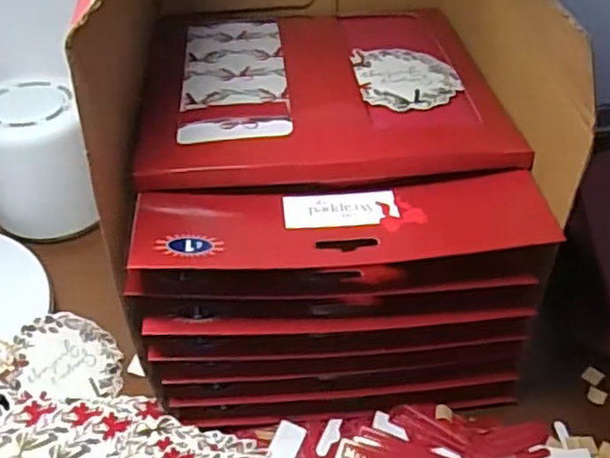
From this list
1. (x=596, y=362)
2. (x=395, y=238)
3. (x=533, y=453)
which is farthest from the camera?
(x=596, y=362)

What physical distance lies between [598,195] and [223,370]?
0.907 ft

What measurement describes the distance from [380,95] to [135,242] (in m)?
0.15

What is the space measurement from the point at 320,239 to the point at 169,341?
0.09 meters

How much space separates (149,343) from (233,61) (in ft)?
0.58

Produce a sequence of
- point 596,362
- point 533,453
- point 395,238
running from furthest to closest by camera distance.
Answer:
point 596,362, point 533,453, point 395,238

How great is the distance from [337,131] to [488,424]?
185 millimetres

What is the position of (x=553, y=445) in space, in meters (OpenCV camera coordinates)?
(0.138, 0.120, 0.362)

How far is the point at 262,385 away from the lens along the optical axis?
0.36 meters

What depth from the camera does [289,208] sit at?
1.036 feet

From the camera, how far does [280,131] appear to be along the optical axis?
12.98 inches

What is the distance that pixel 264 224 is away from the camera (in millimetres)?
307

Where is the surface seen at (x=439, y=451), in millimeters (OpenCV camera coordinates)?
(72, 119, 350)

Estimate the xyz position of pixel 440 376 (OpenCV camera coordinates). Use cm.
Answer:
(7.6, 8.3, 36.7)

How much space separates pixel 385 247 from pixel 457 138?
0.241 ft

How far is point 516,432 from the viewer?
0.37 meters

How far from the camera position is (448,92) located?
35.4cm

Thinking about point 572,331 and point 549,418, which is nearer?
point 549,418

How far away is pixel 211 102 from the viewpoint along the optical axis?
1.162ft

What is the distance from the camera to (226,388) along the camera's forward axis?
35.4 centimetres

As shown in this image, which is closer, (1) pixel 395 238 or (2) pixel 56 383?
(1) pixel 395 238

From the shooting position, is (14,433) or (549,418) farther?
(549,418)

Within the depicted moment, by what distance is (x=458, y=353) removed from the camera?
361 mm
